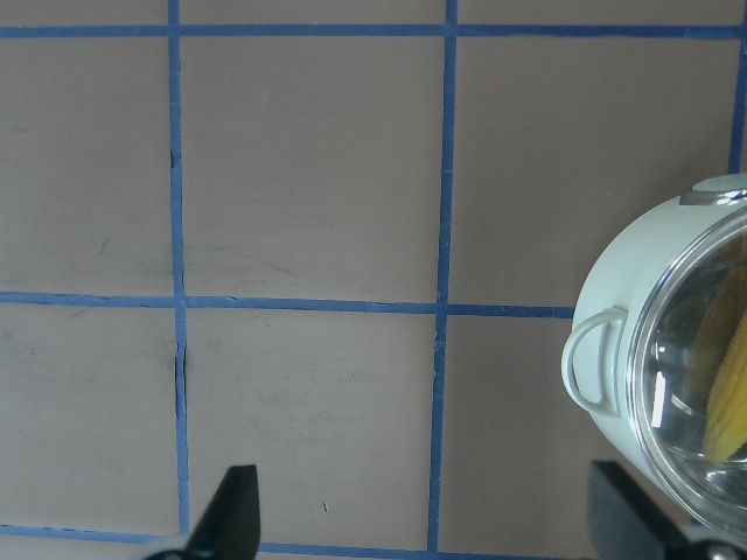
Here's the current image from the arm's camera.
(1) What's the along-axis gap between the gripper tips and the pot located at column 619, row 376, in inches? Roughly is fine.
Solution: 7 inches
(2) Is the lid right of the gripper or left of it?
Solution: right
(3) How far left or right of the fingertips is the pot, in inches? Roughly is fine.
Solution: right by 6 inches
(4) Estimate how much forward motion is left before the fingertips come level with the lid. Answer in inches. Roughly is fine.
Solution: 11 inches
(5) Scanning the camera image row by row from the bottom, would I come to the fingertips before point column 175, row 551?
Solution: no
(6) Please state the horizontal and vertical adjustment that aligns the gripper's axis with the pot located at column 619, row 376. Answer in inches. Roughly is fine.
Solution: right by 6 inches, down by 1 inch
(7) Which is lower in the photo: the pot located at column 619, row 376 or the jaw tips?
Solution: the jaw tips
